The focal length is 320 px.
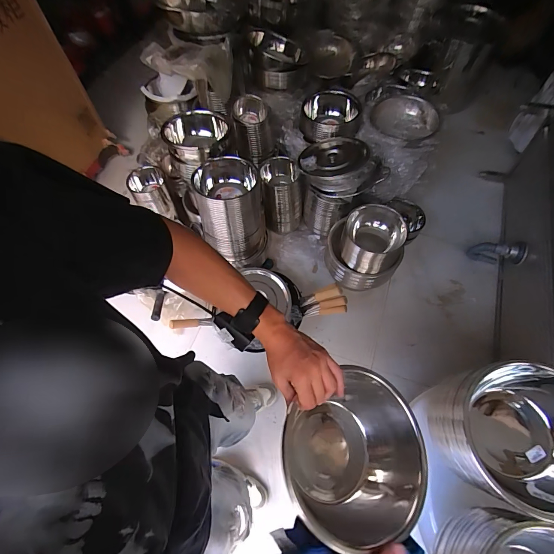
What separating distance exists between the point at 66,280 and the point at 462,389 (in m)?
0.694

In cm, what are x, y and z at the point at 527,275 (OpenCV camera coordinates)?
(113.5, -0.7, 146.0)

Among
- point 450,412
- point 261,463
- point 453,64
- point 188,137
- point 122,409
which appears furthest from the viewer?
point 453,64

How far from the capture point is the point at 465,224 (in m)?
1.739

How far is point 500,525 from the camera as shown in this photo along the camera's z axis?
51.9 centimetres

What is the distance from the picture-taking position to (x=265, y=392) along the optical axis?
131.5 centimetres

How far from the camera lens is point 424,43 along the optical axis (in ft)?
6.519

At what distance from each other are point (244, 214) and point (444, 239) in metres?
1.156

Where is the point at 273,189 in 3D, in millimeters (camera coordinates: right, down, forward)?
(-16, -389, 1434)

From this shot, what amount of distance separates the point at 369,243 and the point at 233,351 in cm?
76.3

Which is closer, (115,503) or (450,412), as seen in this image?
(115,503)

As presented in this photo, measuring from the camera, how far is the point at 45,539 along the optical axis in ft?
0.788

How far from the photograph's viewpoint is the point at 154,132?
1820 millimetres

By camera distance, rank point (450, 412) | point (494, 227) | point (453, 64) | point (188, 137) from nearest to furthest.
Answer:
point (450, 412), point (188, 137), point (494, 227), point (453, 64)

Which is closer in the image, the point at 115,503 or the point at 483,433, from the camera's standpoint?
the point at 115,503

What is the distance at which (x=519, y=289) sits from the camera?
57.15 inches

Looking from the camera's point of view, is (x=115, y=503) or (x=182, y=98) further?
(x=182, y=98)

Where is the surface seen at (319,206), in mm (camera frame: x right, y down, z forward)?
(197, -329, 1502)

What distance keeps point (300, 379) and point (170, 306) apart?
1.058 metres

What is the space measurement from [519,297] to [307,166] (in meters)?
1.111

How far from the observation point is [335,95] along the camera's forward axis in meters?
1.565

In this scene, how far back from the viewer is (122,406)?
10.90 inches

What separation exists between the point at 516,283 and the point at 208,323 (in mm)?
1402
